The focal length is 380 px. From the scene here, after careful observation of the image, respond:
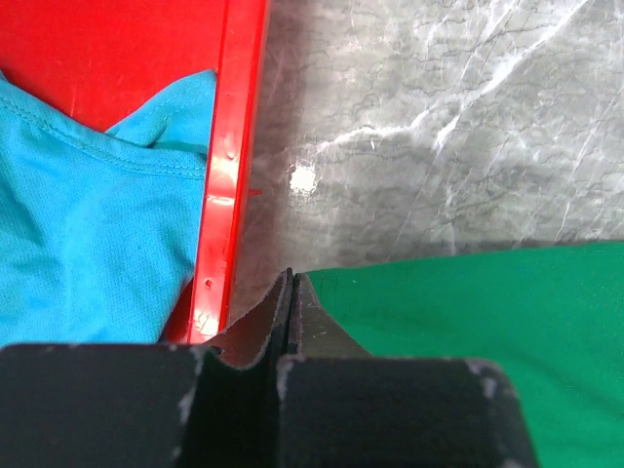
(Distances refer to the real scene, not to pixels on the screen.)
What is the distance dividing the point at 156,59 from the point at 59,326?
0.151 m

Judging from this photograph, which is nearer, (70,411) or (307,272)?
(70,411)

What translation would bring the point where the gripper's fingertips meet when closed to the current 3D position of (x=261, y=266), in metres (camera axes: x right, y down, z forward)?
(-0.022, 0.000, 0.071)

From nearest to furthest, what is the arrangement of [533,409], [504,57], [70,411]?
[70,411]
[504,57]
[533,409]

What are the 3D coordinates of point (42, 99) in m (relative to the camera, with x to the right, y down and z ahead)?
(-0.149, -0.076, 0.209)

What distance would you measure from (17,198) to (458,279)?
9.68 inches

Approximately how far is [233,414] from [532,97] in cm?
21.7

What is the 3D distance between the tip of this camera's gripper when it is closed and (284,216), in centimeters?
7.3

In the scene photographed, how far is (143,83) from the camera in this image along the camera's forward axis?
0.204 meters

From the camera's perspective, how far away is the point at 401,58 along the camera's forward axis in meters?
0.200

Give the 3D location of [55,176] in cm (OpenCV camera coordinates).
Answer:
(-13.8, -3.2, 20.4)

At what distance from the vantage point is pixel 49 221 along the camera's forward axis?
0.206 m

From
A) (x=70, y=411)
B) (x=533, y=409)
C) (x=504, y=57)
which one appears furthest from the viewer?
(x=533, y=409)

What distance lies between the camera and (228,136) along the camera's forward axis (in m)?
0.134

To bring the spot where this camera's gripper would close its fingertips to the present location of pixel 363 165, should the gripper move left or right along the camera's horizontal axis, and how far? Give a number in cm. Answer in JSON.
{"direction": "right", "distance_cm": 3.5}

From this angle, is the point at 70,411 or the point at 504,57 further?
the point at 504,57

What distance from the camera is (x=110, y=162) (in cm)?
19.9

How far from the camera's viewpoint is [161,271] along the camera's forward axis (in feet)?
0.624

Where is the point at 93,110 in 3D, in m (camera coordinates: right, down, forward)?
(-0.120, -0.069, 0.208)

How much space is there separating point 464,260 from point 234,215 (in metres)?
0.137

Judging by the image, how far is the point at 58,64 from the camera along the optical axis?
0.207 meters

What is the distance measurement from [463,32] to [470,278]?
0.131 m

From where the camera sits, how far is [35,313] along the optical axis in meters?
0.203

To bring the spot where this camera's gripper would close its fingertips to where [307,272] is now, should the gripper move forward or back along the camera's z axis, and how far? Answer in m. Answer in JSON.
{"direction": "forward", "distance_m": 0.070}

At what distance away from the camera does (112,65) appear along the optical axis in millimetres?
205

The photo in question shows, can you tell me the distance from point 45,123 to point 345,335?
209 mm

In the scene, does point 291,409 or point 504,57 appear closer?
point 291,409
